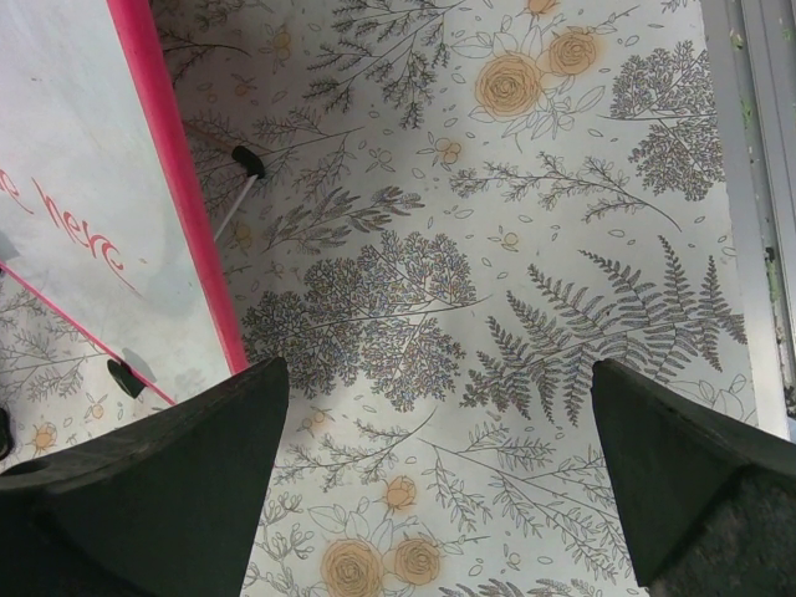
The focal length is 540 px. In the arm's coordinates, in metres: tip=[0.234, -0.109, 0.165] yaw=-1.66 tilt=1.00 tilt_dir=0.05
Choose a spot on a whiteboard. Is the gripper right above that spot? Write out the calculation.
Whiteboard: at (54, 173)
Where the gripper would land: (501, 362)
Gap right in the image ≈ -0.128 m
Gap up in the image ≈ 0.063 m
Image right, in the arm's axes = (cos(yaw), sin(yaw)) = (cos(-1.66), sin(-1.66)) = (-0.089, -0.996)
Image up, in the arm's axes = (-sin(yaw), cos(yaw)) = (0.996, -0.089)
Move = gap right * image right + gap up * image up = -0.128 * (-0.089, -0.996) + 0.063 * (0.996, -0.089) = (0.074, 0.122) m
Goal = tip + move = (0.234, -0.109) + (0.074, 0.122) = (0.308, 0.013) m
Length of the move = sqrt(0.074^2 + 0.122^2) = 0.143 m
Lined up (within 0.02 m)? 0.143 >= 0.02, so no
